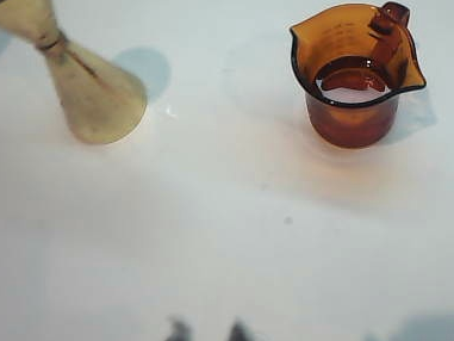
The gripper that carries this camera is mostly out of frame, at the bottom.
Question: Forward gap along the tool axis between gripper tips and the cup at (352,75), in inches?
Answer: Around 8.5 in forward.

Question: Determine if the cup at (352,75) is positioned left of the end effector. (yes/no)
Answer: no

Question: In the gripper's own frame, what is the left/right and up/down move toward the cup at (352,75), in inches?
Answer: It's 2.2 in right and 2.3 in down in the gripper's frame.

